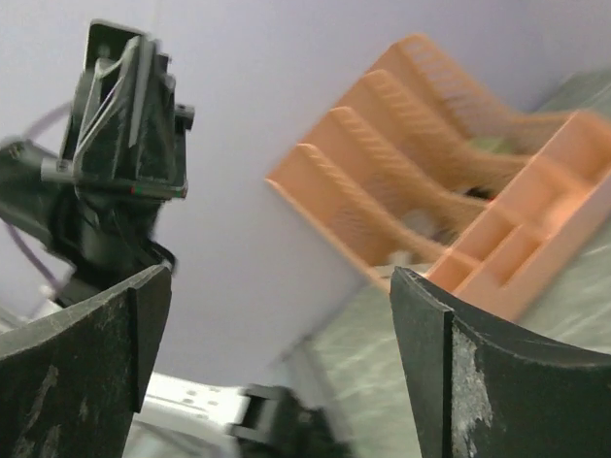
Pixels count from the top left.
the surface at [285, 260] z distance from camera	30 in
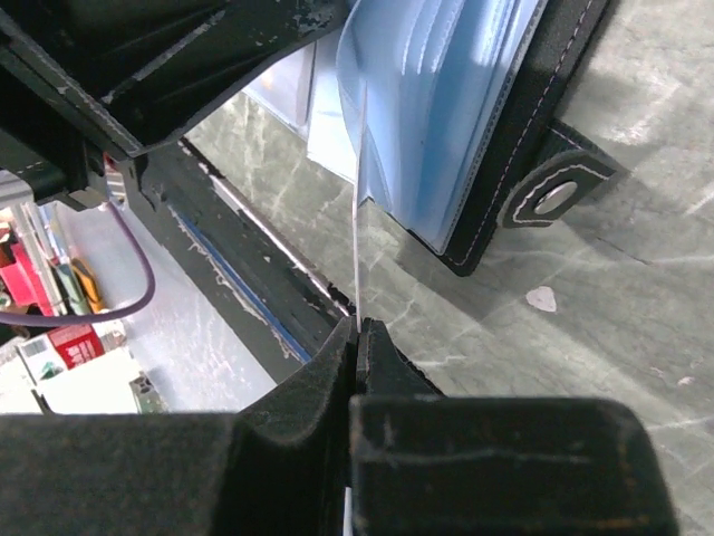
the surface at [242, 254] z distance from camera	12 in
